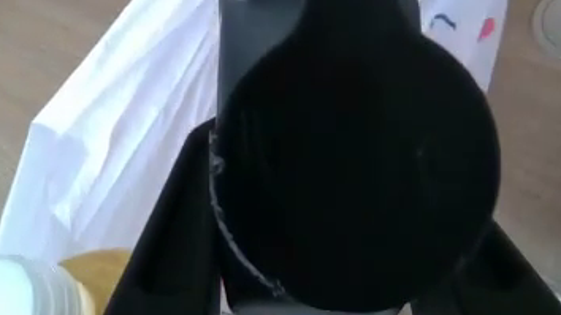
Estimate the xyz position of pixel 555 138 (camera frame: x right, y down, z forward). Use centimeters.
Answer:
(14.5, -1.0, 27.9)

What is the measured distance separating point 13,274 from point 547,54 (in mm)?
294

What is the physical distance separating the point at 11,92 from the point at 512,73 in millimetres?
410

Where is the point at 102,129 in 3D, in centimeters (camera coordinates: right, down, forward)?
(-10.2, -1.7, 29.2)

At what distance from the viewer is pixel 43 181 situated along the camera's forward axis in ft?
0.945

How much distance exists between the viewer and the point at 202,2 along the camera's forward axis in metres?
0.277

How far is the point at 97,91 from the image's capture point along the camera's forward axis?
284 mm

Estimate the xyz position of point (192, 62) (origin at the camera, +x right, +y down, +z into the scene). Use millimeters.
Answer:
(-52, -56, 302)

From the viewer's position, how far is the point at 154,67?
0.953 ft

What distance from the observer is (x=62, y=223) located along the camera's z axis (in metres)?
0.292

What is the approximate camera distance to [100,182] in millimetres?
300

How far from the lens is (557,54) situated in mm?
299

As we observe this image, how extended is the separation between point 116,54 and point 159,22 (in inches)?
1.15

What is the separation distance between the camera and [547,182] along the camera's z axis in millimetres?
271

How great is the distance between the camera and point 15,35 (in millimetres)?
499

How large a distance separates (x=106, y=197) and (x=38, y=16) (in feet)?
0.940
